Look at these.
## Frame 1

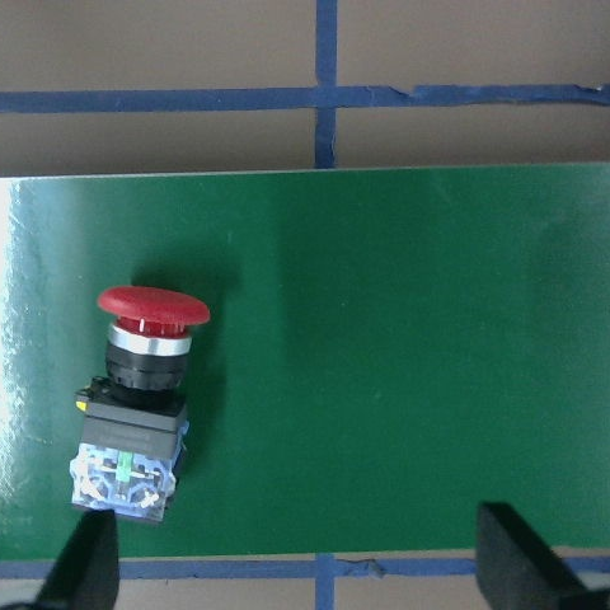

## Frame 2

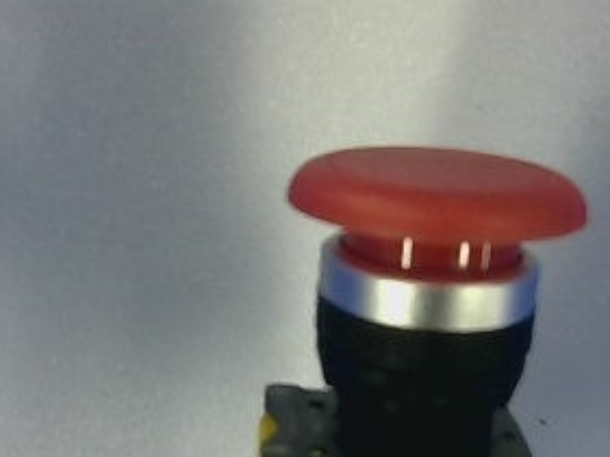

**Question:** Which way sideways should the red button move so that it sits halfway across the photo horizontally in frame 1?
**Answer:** right

